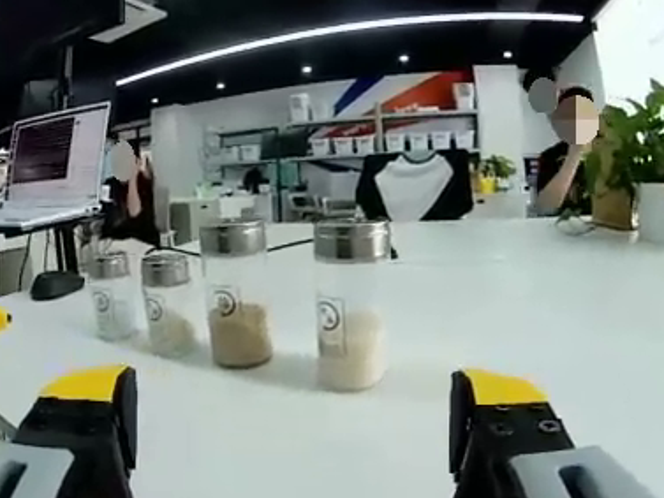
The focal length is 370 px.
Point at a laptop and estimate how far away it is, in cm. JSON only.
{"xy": [57, 150], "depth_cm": 77.8}
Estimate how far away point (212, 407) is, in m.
0.231
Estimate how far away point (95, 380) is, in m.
0.092
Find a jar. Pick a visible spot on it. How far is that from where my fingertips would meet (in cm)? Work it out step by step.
Where the fingertips would meet: at (323, 359), depth ≈ 12.8 cm
Jar: at (233, 243), depth ≈ 28.3 cm
Forward = object depth - fingertip depth = 28.3 - 12.8 = 15.5 cm
Right of the fingertips ≈ -5.7 cm
Down from the fingertips ≈ -2.7 cm
Total distance = sqrt(forward^2 + right^2 + down^2) = sqrt(15.5^2 + (-5.7)^2 + (-2.7)^2) = 16.7 cm
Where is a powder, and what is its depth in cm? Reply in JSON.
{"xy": [240, 344], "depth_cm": 28.6}
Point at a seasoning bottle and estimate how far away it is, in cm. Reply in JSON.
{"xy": [166, 278], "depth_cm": 31.1}
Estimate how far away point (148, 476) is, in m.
0.154
